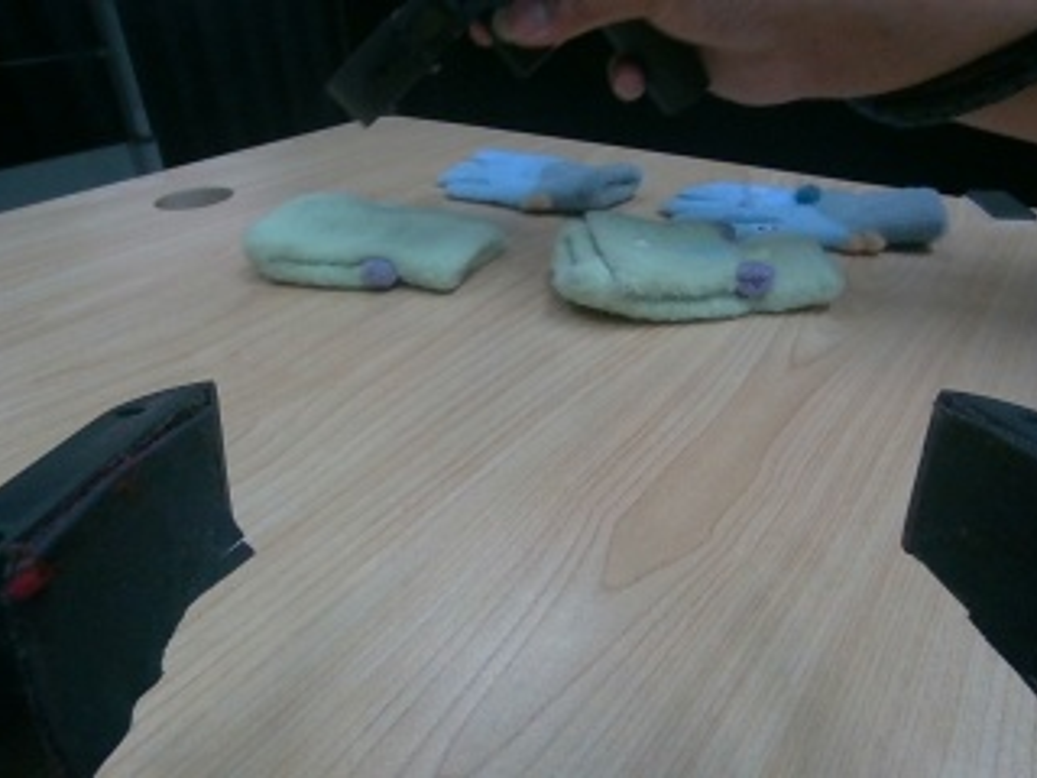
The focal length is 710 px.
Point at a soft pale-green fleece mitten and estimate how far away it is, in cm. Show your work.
Pixel: (341, 241)
Edges: (248, 232), (490, 256)
Size in the image = sqrt((490 - 248)^2 + (256 - 232)^2) = 243 px
Actual size: about 11.3 cm
Distance from the camera = focal length * actual size / size in the image = 710 * 11.3 / 243 = 33.0 cm
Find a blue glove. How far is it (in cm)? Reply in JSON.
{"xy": [529, 183], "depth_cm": 42.3}
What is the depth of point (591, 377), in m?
0.252
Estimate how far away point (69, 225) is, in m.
0.425
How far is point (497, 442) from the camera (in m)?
0.222
